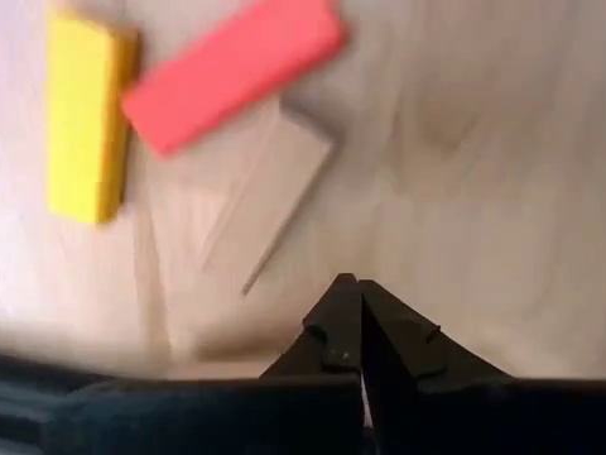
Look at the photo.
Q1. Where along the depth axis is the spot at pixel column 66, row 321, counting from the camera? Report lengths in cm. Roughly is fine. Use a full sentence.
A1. The spot at pixel column 66, row 321 is at a depth of 22 cm.

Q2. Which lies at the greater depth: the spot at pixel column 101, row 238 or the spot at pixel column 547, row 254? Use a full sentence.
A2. Between the spot at pixel column 101, row 238 and the spot at pixel column 547, row 254, the one lying at greater depth is the spot at pixel column 101, row 238.

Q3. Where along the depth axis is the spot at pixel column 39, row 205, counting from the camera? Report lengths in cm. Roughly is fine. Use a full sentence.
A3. The depth of the spot at pixel column 39, row 205 is 19 cm.

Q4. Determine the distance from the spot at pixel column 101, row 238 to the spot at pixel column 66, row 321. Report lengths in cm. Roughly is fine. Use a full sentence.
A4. From the spot at pixel column 101, row 238 to the spot at pixel column 66, row 321 it is 6 cm.

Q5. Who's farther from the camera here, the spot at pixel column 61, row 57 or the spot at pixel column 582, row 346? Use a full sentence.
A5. Between the spot at pixel column 582, row 346 and the spot at pixel column 61, row 57, the one that lies farther from the camera is the spot at pixel column 582, row 346.

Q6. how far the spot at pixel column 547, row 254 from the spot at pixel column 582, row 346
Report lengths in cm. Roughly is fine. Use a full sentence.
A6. Going straight from the spot at pixel column 547, row 254 to the spot at pixel column 582, row 346 covers 5 cm.

